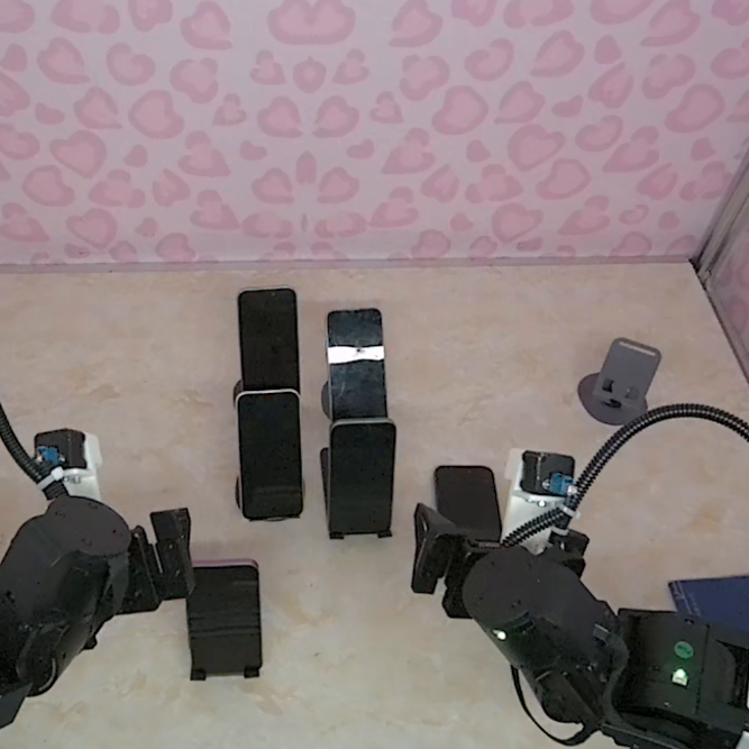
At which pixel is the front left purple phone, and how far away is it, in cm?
(221, 608), 80.4 cm
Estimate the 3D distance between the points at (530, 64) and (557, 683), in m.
0.746
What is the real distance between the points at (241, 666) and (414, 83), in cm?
70.8
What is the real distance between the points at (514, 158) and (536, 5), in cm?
21.9
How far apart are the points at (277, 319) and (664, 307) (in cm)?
59.1
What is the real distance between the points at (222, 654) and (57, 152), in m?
0.665
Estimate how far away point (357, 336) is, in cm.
102.4
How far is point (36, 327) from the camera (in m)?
1.170
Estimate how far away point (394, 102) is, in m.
1.063
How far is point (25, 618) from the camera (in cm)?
49.9
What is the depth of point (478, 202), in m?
1.188
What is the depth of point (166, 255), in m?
1.252
